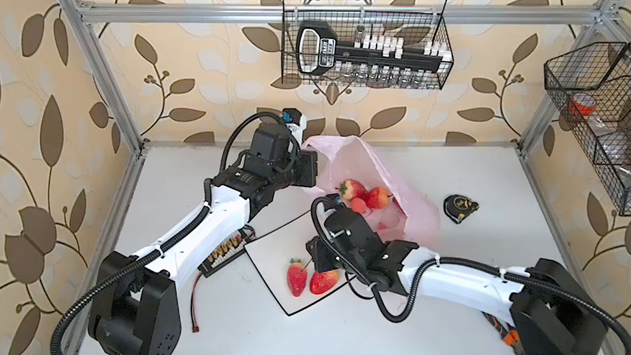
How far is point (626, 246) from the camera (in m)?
0.886
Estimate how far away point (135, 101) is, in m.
1.160
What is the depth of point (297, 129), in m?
0.775
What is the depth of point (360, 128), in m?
1.228
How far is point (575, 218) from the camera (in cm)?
105.1
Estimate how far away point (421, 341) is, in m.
0.882
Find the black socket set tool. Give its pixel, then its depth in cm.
(319, 47), 85.6 cm
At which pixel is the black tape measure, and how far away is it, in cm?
(457, 207), 104.5 cm
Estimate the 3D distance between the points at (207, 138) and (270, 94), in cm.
27.0
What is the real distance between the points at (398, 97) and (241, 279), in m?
0.646
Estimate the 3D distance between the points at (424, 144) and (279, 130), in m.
0.708
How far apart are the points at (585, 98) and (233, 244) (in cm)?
85.7
